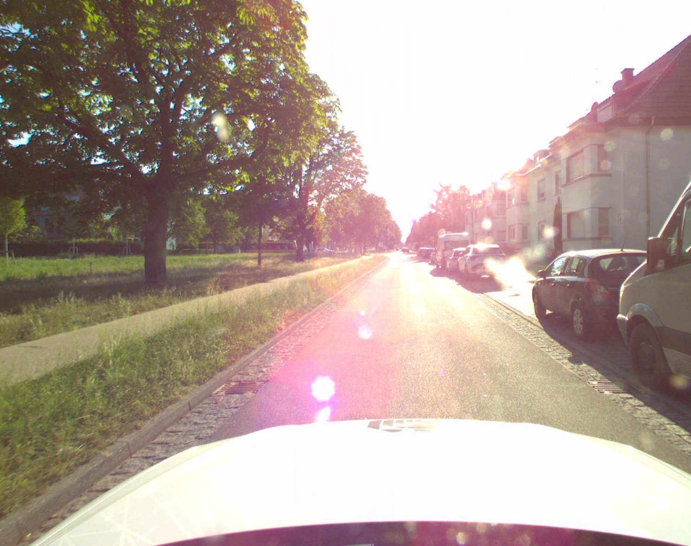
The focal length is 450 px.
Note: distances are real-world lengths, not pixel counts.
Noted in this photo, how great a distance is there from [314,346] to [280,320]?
181 centimetres

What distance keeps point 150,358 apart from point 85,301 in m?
6.22

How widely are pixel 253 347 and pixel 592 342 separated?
5.37 m

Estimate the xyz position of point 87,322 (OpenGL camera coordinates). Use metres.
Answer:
(-4.82, -0.91, -9.35)

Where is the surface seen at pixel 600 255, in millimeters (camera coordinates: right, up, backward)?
(4253, 273, -7032)

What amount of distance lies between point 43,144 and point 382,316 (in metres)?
13.6

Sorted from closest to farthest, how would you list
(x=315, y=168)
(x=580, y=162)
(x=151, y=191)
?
(x=151, y=191) → (x=580, y=162) → (x=315, y=168)

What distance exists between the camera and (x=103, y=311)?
10.4 meters

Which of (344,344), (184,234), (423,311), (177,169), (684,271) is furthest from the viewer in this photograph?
(184,234)

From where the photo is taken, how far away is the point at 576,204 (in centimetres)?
2245

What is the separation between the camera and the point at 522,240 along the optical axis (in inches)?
1379

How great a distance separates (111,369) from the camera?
574 centimetres

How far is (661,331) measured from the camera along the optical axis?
431 centimetres

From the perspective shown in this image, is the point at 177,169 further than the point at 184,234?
No

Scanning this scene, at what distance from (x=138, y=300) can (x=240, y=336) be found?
17.6 feet

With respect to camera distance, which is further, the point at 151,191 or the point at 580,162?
the point at 580,162

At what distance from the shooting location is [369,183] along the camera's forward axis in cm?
3474

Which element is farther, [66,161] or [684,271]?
[66,161]

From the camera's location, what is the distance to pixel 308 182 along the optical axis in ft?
101

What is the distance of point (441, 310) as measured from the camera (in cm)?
1092

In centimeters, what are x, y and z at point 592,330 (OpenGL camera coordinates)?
(407, -93, -702)

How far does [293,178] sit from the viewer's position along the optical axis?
1516 inches

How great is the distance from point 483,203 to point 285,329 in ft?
165
